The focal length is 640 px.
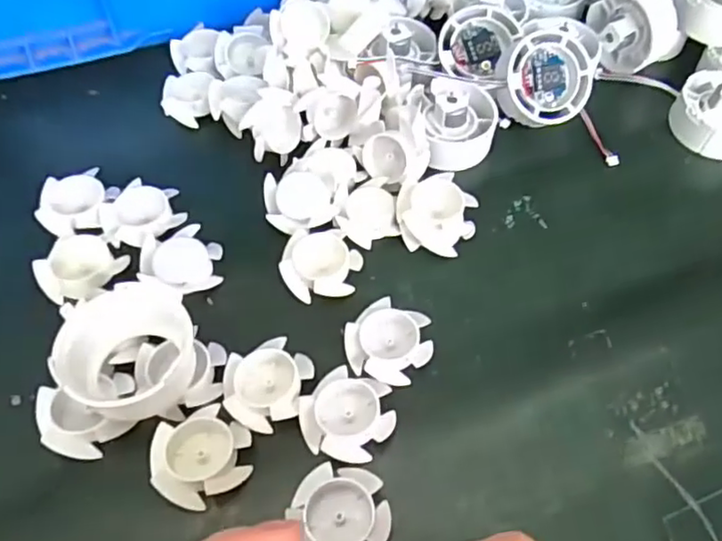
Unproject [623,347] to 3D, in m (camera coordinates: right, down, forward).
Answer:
(0.130, 0.038, 0.308)

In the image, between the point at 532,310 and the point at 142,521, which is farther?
the point at 532,310

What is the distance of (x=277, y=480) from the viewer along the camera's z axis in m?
0.277

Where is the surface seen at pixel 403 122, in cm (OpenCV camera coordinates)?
(2.4, -8.2, 35.1)

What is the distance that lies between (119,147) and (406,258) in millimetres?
188

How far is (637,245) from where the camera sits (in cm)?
34.9

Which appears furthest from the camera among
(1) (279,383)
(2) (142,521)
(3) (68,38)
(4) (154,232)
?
(3) (68,38)

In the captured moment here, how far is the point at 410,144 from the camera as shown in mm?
343

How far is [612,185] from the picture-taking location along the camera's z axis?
370mm

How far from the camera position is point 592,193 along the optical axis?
1.204 feet

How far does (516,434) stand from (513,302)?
0.232 feet

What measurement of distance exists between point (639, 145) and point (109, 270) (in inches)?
12.40

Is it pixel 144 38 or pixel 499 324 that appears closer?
pixel 499 324

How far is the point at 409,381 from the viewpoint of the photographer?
0.301m

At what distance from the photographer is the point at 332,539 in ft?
0.851

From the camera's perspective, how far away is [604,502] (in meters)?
0.271

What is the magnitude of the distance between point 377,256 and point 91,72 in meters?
0.229

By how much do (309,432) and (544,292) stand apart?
0.141 m

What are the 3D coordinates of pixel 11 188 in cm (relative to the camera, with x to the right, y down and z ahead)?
(-19.7, -4.7, 37.8)

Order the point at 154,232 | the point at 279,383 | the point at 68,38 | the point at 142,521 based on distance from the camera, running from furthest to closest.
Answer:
the point at 68,38 > the point at 154,232 > the point at 279,383 > the point at 142,521

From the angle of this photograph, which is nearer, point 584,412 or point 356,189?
point 584,412

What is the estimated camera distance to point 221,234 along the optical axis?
34.7 centimetres

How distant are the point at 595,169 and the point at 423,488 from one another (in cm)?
21.7
